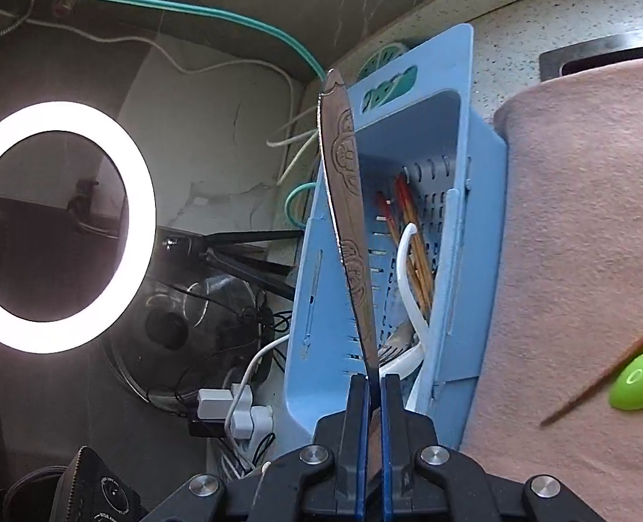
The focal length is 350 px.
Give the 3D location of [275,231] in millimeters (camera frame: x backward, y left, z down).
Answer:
(-502, 66, -42)

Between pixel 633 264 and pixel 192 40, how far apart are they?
60.0 centimetres

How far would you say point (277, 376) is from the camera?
0.52 metres

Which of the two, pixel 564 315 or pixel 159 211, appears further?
pixel 159 211

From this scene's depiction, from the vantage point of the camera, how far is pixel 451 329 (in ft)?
0.60

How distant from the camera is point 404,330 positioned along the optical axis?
29.2cm

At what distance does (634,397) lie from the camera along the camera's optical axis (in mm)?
106

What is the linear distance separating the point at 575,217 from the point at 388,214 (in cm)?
20.3

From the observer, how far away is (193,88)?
468 millimetres

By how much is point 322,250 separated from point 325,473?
0.27 meters

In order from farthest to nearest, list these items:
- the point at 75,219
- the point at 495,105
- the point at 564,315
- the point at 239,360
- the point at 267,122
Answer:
the point at 239,360 > the point at 267,122 > the point at 75,219 > the point at 495,105 > the point at 564,315

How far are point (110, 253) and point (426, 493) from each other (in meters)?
0.39

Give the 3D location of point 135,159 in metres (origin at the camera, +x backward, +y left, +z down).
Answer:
(-0.345, 0.208, -0.114)

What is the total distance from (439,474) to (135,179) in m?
0.39

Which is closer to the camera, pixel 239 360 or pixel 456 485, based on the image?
pixel 456 485

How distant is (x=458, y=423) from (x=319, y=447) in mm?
156

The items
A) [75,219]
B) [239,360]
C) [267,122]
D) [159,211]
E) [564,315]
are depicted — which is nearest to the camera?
[564,315]

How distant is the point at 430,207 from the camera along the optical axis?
301 millimetres

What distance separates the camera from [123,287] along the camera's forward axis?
1.132 ft

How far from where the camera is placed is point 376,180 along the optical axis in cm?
35.4

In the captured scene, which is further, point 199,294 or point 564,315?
point 199,294

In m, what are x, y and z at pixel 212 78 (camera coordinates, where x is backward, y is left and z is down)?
(-0.481, 0.176, -0.283)

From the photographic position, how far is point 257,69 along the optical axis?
0.52 metres
